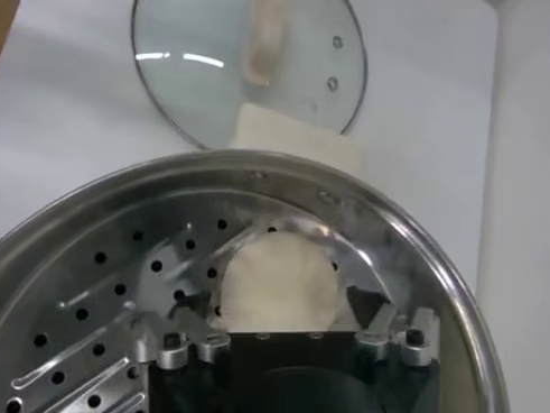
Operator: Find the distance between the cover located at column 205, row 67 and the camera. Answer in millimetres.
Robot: About 420 millimetres from the camera.
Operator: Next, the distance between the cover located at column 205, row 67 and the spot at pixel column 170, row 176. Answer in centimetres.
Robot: About 23.0 centimetres apart.
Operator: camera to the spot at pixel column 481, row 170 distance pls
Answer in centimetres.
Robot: I'd say 51.8 centimetres.
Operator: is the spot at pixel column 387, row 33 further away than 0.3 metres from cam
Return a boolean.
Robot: True
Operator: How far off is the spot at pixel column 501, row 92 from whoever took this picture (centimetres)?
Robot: The camera is 54.6 centimetres from the spot at pixel column 501, row 92.
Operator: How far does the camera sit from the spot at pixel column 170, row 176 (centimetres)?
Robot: 23.7 centimetres from the camera.
